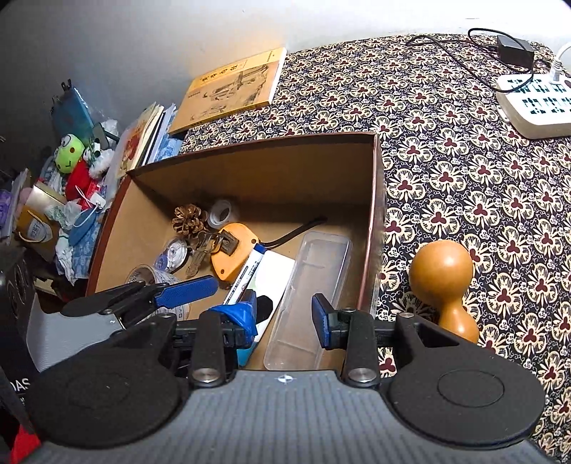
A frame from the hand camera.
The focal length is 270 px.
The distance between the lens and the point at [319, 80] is 0.387 m.
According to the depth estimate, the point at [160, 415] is 0.039 m from the camera.
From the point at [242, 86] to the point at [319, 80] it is 0.152 m.
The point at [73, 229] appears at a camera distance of 0.574 m.
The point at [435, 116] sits 0.277 m from the camera.
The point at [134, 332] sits 0.071 m from the camera.
